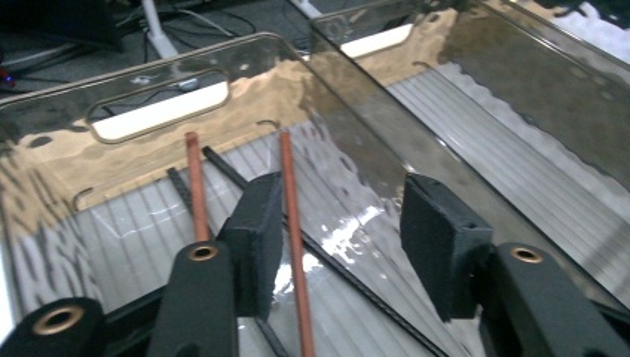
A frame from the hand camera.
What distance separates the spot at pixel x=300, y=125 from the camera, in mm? The spot at pixel x=300, y=125 sits about 231 millimetres away.
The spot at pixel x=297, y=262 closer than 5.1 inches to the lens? No.
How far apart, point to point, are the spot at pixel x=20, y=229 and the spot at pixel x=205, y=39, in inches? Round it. About 60 inches, straight-line.
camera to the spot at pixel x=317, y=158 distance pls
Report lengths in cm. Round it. About 23 centimetres from the camera.
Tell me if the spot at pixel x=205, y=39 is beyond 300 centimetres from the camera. No.
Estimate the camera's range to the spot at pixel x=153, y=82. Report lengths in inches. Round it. I'd estimate 7 inches.
